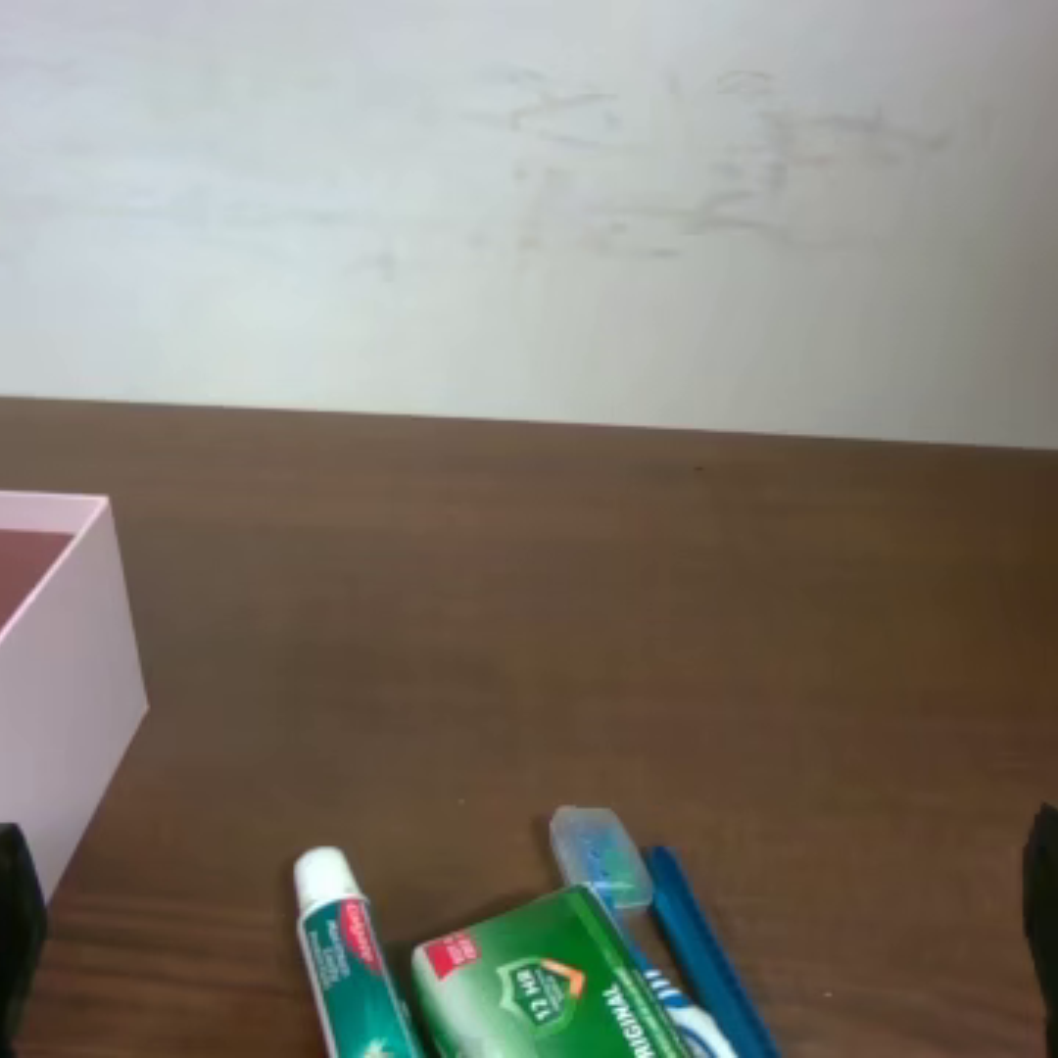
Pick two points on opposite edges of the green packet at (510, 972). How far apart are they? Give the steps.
Real size ≈ 5.9 cm
Edge pixels: (412, 972), (639, 972)
Size in the image = 639 − 412 = 227 px
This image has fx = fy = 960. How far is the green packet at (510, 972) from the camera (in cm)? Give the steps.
Distance from the camera = focal length × real size / size in the image = 960 × 5.9 / 227 = 25.0 cm
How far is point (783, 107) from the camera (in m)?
0.53
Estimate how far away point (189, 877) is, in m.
0.30
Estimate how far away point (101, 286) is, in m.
0.60
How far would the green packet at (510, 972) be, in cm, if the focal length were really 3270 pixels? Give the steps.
Distance from the camera = focal length × real size / size in the image = 3270 × 5.9 / 227 = 85.0 cm
